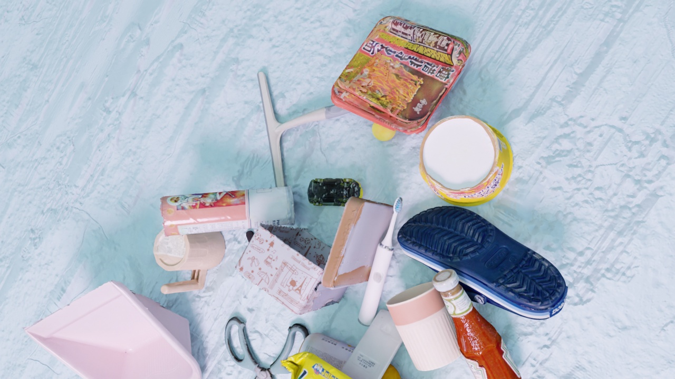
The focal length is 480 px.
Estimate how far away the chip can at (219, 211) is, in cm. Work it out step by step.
Edges: (161, 216), (294, 205)
True size across the view ≈ 22.5 cm
Size in the image = sqrt((294 - 161)^2 + (216 - 205)^2) = 133 px
Depth = focal length * true size / size in the image = 480 * 22.5 / 133 = 81.2 cm
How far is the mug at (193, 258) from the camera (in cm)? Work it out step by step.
Edges: (153, 252), (225, 252)
True size across the view ≈ 13.1 cm
Size in the image = 225 - 153 = 72 px
Depth = focal length * true size / size in the image = 480 * 13.1 / 72 = 87.3 cm
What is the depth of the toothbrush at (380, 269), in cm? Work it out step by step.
Edges: (399, 197), (364, 325)
True size across the view ≈ 20.8 cm
Size in the image = sqrt((399 - 364)^2 + (325 - 197)^2) = 133 px
Depth = focal length * true size / size in the image = 480 * 20.8 / 133 = 75.1 cm
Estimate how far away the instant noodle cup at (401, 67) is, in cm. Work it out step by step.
Edges: (426, 26), (378, 124)
True size across the view ≈ 17.2 cm
Size in the image = sqrt((426 - 378)^2 + (124 - 26)^2) = 109 px
Depth = focal length * true size / size in the image = 480 * 17.2 / 109 = 75.7 cm
